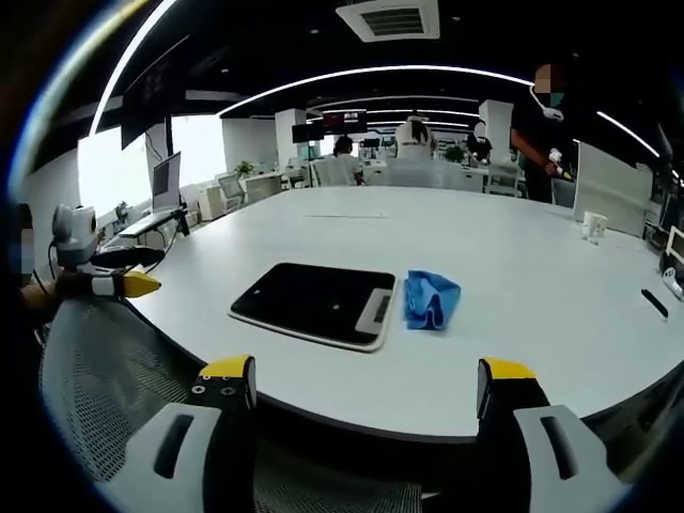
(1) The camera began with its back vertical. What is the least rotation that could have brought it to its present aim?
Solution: approx. 26 degrees
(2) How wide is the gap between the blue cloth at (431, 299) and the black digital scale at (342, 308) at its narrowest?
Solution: approx. 0.6 inches
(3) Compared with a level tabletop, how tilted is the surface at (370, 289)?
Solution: approx. 1 degree
